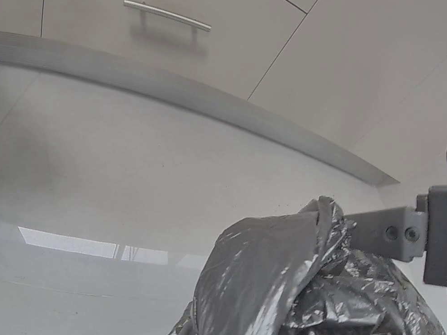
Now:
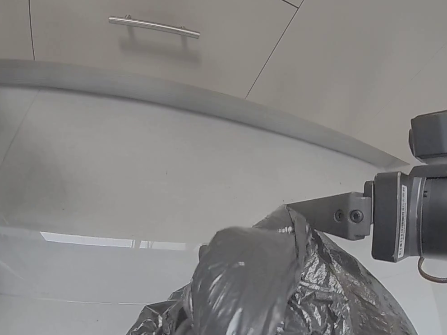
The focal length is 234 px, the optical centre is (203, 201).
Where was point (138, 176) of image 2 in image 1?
[133, 165]
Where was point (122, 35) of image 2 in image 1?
[133, 21]
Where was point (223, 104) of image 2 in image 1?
[224, 106]
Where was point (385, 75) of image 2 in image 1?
[383, 89]
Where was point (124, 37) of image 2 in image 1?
[135, 23]
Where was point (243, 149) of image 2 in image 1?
[241, 152]
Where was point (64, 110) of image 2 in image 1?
[63, 93]
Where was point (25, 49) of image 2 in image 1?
[34, 25]
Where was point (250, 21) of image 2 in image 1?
[260, 22]
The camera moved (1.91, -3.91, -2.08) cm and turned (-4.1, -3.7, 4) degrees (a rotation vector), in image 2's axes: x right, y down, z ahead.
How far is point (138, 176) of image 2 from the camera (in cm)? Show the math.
Same point in image 1: (133, 165)
Lens distortion: small
With the camera's turn undone = (133, 165) rotated by (4.1, 3.7, -4) degrees = (145, 153)
Disparity in y = 153 - 176 = -23 px
Pixels from centre = 153 - 201 = -48 px
Depth = (focal length * move down - pixels from centre * move ahead) / disparity = (234 * (-3.91) - (-48) * (-2.08)) / (-23) = (-914.94 - 99.84) / (-23) = -1014.78 / (-23) = 44.1 cm
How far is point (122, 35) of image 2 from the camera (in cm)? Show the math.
Same point in image 1: (133, 21)
Lens distortion: too large to triangulate
Estimated depth: about 34.9 cm
